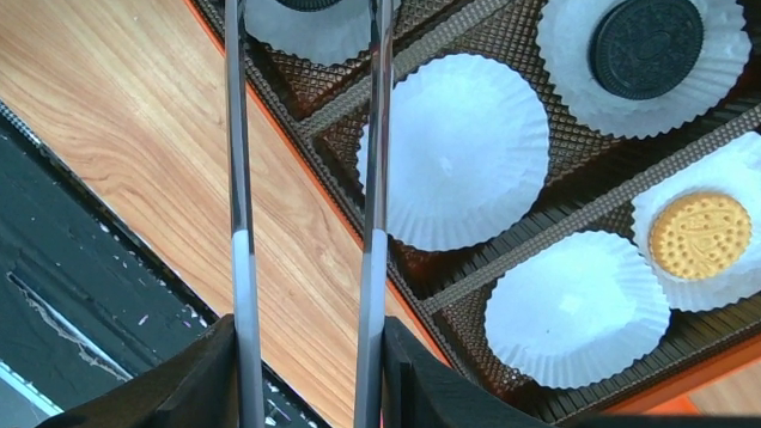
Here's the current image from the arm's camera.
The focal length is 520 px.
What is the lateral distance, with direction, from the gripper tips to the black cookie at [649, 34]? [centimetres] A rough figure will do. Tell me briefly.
It comes to 15 cm to the right.
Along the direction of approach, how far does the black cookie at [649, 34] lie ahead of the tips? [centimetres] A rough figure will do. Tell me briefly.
Roughly 15 cm ahead of the tips.
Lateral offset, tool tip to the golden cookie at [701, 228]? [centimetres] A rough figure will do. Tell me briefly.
Should be 20 cm to the right.
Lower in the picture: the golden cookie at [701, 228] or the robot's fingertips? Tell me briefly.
In the picture, the robot's fingertips appear lower than the golden cookie at [701, 228].
